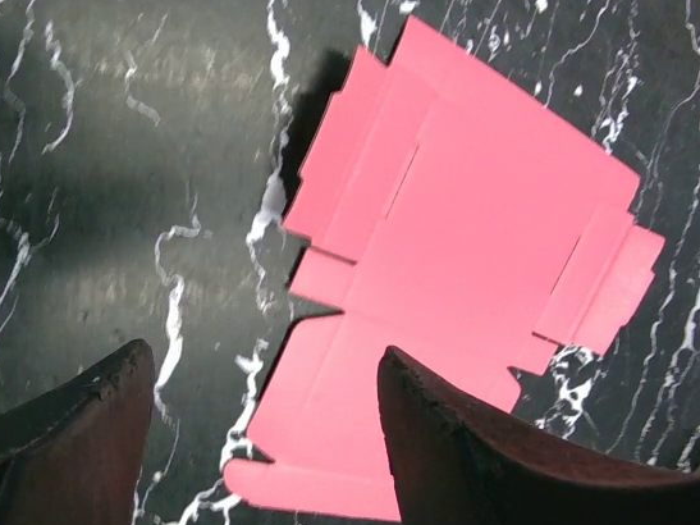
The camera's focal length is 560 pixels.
Determine whether the spot at x=3, y=400 is positioned at a distance of less than 79 millimeters from the camera. (Y/N) Answer: N
which is nearer, the spot at x=658, y=387 or the spot at x=280, y=412 Answer: spot at x=280, y=412
Could you work out the distance between the spot at x=401, y=281 and the spot at x=467, y=176 (mm)? Leave out the unit. Answer: 58
Can you tell me which is farther away, the spot at x=401, y=281 or the spot at x=280, y=226? Answer: spot at x=401, y=281
The spot at x=358, y=452 and the spot at x=280, y=412: distance (mm)? Leave out the unit. Answer: 55
Find the distance between the spot at x=358, y=452 and the camera. [mm] Leave out the unit. Answer: 285
